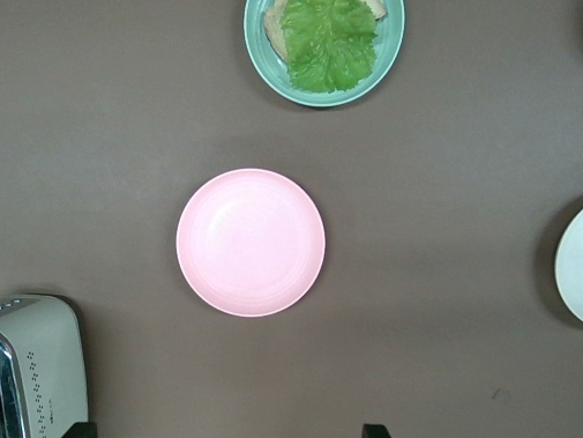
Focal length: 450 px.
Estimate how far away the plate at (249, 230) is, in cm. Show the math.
Actual size ≈ 19.9 cm
Opposite edges: (251, 169), (251, 316)
Size in pixels = 316 - 169 = 147 px
Depth = focal length · actual size / size in pixels = 450 · 19.9 / 147 = 60.9 cm
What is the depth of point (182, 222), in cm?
60.5
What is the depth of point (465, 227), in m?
0.61
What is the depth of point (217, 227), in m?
0.62
